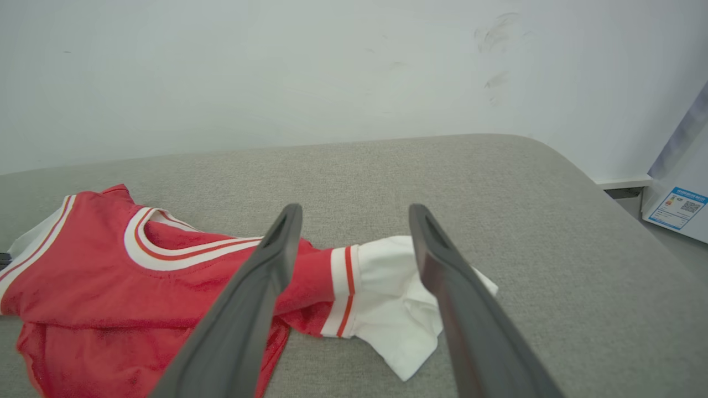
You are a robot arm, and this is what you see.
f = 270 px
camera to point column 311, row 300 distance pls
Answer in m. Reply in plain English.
The camera is separated from point column 311, row 300 by 0.171 m.
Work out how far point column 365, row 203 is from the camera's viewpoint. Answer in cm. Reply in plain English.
Relative to the camera, point column 365, row 203 sits at a depth of 30.1 cm.
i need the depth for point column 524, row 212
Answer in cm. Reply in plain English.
The depth of point column 524, row 212 is 28.2 cm.
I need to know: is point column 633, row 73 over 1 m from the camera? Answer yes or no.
no
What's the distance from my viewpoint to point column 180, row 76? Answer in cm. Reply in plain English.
Point column 180, row 76 appears at a camera distance of 53.9 cm.
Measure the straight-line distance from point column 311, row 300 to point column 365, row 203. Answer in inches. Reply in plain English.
distance from point column 311, row 300 to point column 365, row 203 is roughly 5.8 in
